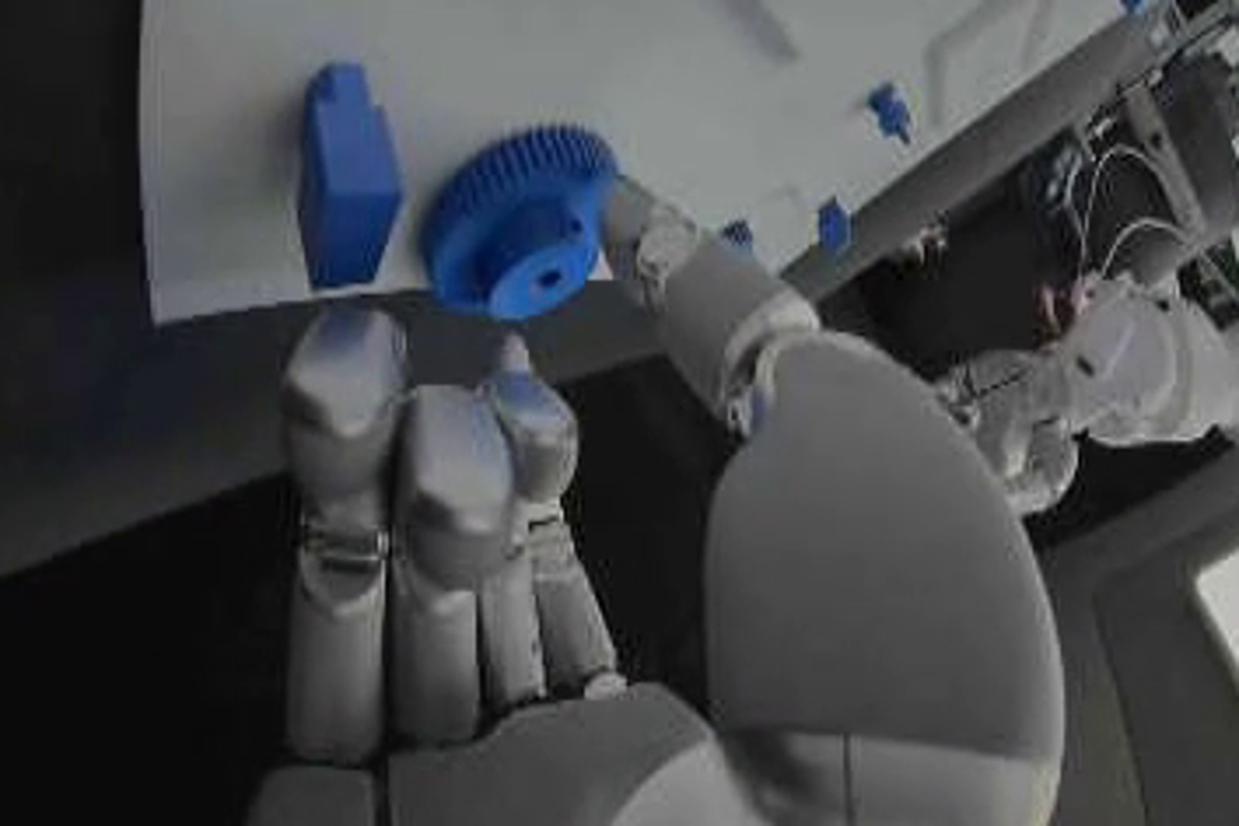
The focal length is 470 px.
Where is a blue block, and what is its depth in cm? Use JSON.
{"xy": [348, 169], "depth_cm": 5.8}
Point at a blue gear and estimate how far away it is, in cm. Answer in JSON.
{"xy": [526, 218], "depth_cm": 11.4}
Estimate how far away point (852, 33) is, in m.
0.123
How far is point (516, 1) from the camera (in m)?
0.073
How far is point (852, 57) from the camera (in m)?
0.138
